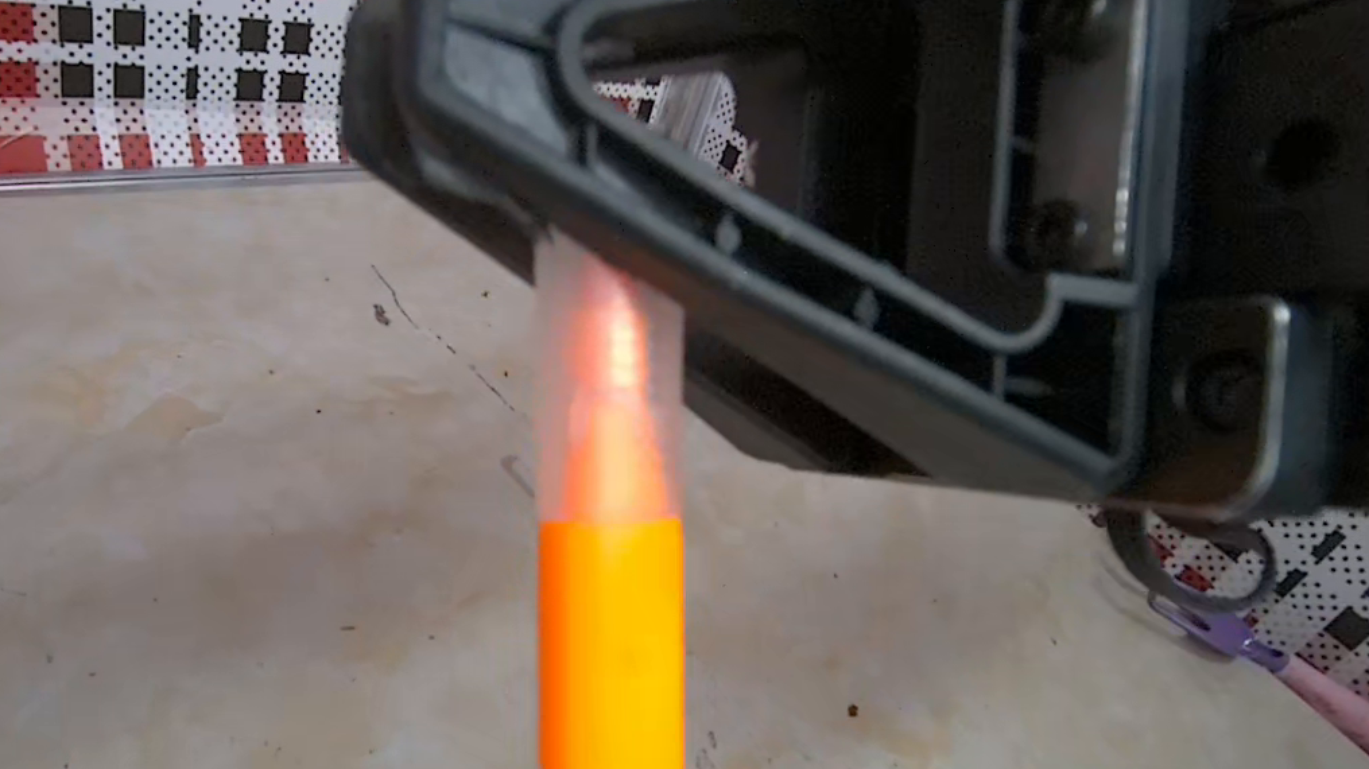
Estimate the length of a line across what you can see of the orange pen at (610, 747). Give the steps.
Actual size ≈ 1.3 cm
Opposite edges: (540, 747), (684, 747)
Apparent size = 684 − 540 = 144 px
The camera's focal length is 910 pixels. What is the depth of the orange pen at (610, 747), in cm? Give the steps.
Distance from the camera = focal length × actual size ÷ apparent size = 910 × 1.3 ÷ 144 = 8.2 cm
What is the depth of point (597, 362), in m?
0.08
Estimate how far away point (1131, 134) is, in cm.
8.9
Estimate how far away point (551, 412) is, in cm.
8.4
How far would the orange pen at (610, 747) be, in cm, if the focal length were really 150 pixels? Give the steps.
Distance from the camera = focal length × actual size ÷ apparent size = 150 × 1.3 ÷ 144 = 1.4 cm
